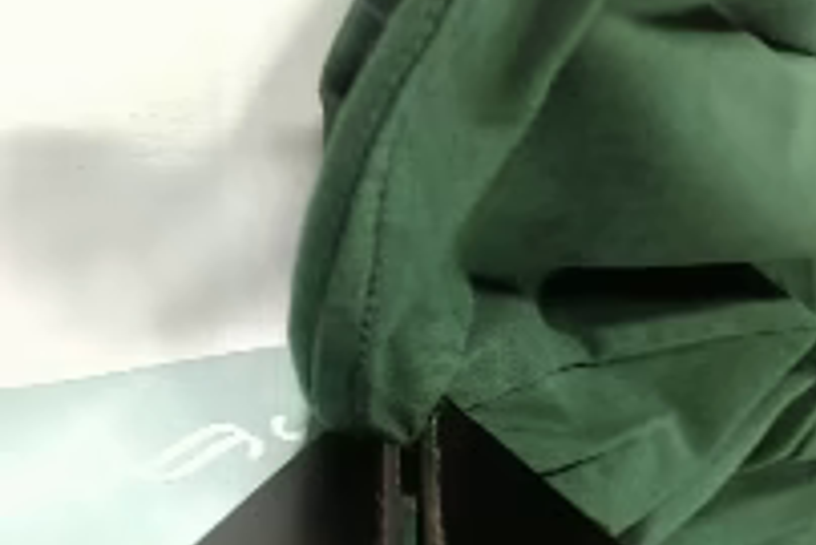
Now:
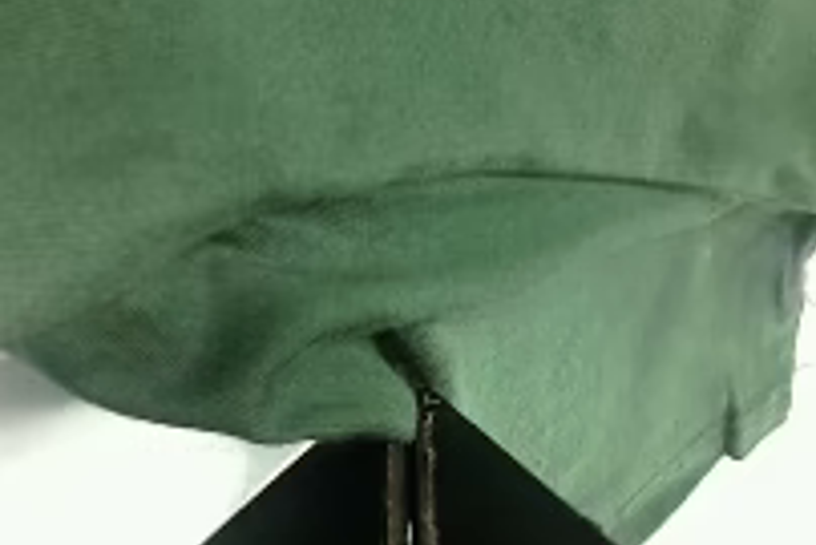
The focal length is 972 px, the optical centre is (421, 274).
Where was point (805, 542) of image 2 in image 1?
out of view
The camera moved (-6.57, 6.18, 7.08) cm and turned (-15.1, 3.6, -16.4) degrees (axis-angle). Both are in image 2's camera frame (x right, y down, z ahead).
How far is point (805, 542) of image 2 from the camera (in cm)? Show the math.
In image 1: out of view, so can't triangulate
Depth by eye ≈ 42.7 cm
